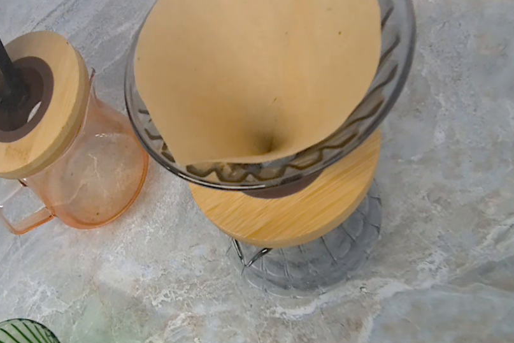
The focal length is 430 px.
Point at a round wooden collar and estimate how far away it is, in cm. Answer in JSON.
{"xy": [285, 222], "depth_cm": 20.6}
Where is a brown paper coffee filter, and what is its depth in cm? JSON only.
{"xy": [258, 38], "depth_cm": 19.7}
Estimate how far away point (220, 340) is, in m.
0.312
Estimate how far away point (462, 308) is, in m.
0.265
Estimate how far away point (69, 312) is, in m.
0.364
